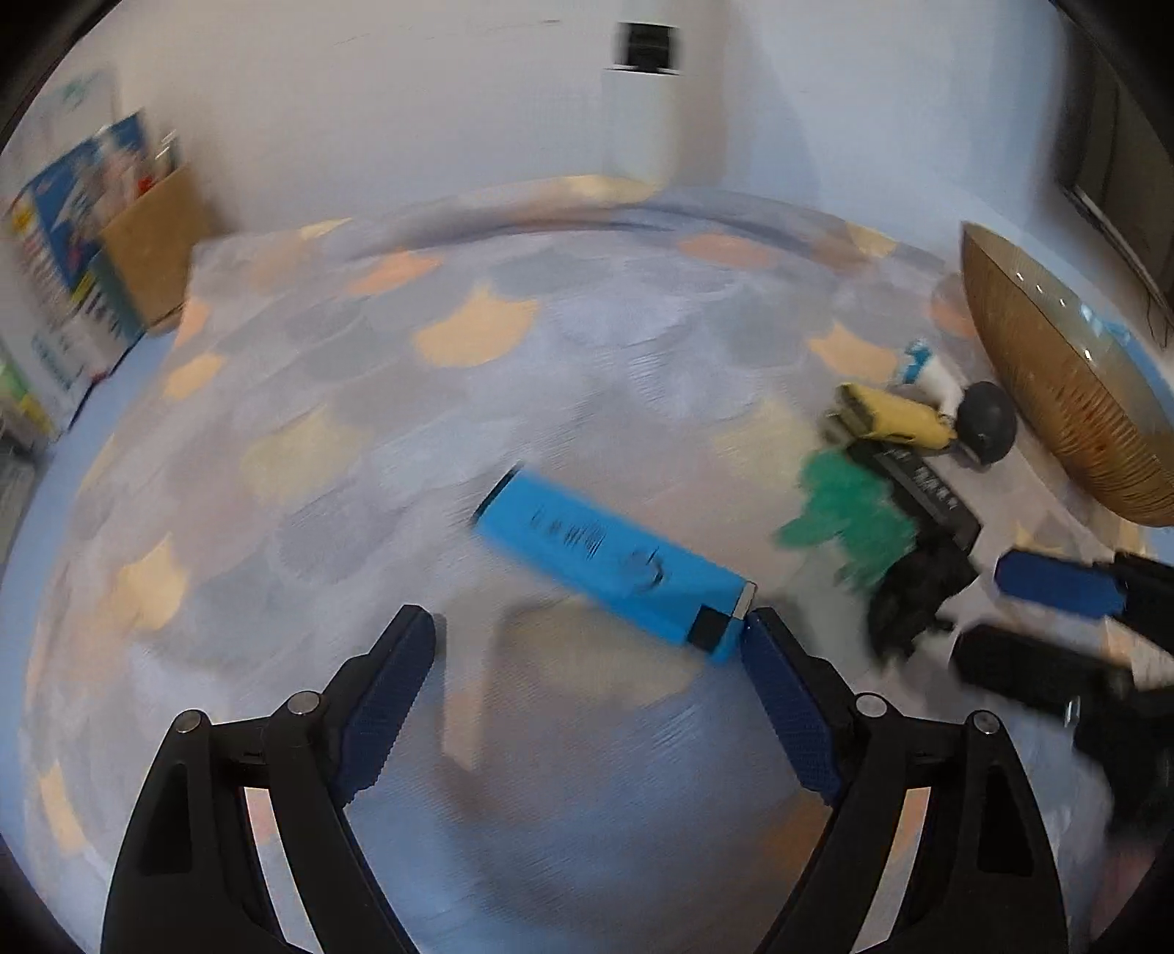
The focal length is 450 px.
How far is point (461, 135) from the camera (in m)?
0.241
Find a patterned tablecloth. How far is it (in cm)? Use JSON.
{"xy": [367, 412], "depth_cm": 16.6}
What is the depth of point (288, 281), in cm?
22.8
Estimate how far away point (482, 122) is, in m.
0.235
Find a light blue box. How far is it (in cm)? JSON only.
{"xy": [610, 566], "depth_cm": 11.9}
